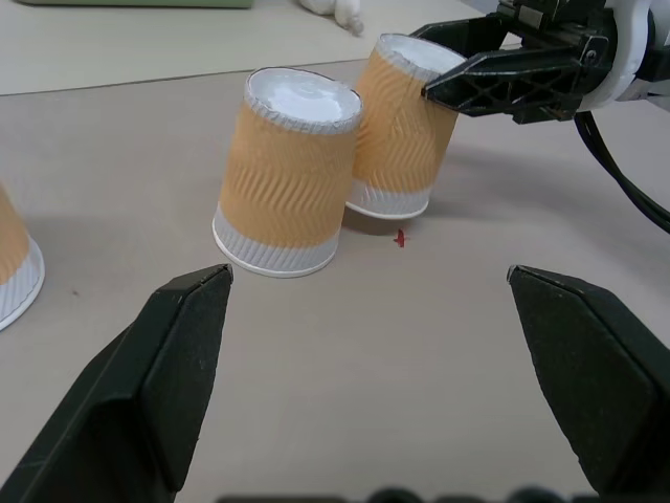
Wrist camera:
Range to the spot at (x=179, y=307), in m?
0.073
What depth would a depth sensor at the camera report for the spot at (x=112, y=147), in m?
0.264
Let me know how far beyond the spot at (x=31, y=124) the spot at (x=562, y=243) sits along the viewing direction. In m, please.
0.058
Is the spot at (x=404, y=103) nearer the camera than the spot at (x=98, y=91) is?
Yes.
What's the range from the camera to the spot at (x=364, y=245), in m?
0.261
